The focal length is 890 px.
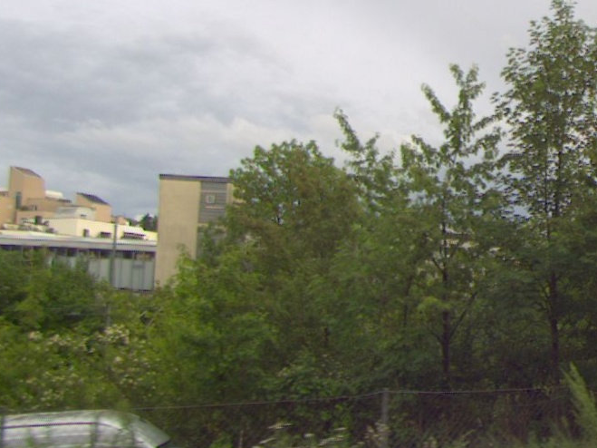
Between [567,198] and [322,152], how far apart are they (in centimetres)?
4516

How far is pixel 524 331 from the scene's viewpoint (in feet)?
54.2

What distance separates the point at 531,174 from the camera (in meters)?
13.6

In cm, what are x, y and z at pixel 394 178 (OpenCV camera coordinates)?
(187, -87, 1764)

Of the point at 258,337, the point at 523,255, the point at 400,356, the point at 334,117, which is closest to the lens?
the point at 523,255

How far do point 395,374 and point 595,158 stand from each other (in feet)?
15.3

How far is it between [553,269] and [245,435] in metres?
7.19

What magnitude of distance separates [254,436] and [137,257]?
5250 centimetres

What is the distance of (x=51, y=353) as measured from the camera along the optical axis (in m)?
17.6

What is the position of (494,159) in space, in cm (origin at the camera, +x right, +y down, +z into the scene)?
(318, -104, 1445)

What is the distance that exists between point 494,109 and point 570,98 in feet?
6.61

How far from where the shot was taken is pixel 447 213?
50.6 ft

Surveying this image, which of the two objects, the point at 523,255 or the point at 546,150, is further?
the point at 546,150

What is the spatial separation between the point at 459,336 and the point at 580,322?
2.06m

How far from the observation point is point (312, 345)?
18361 millimetres

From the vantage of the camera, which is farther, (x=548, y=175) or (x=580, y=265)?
(x=548, y=175)

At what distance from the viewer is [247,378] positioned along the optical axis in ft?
50.5

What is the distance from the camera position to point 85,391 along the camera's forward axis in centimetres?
1785

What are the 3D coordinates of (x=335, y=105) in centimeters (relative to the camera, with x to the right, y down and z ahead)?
(65, -190, 1534)

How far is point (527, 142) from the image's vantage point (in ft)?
46.0

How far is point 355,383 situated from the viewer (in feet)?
50.0

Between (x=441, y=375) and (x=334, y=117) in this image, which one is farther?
(x=334, y=117)

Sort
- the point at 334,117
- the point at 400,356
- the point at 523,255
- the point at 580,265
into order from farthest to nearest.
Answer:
1. the point at 334,117
2. the point at 400,356
3. the point at 523,255
4. the point at 580,265
